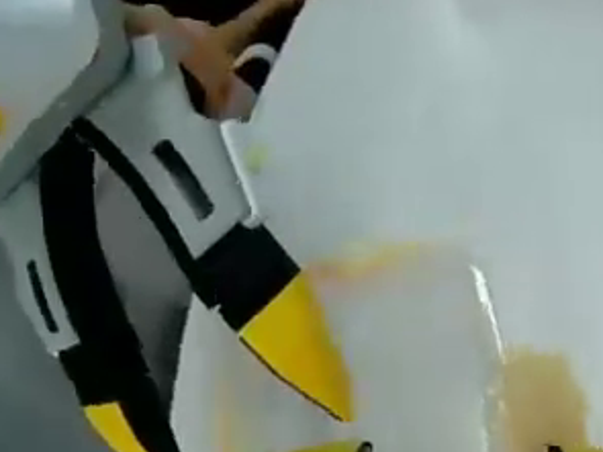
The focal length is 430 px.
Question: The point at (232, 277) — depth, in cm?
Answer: roughly 12.2cm

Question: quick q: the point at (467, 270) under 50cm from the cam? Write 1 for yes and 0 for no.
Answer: 1

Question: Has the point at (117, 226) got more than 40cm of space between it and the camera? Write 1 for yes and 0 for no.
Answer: 0

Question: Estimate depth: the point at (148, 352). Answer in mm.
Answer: roughly 319mm

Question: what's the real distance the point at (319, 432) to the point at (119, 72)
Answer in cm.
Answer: roughly 19.6cm

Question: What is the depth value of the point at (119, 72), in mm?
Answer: roughly 113mm

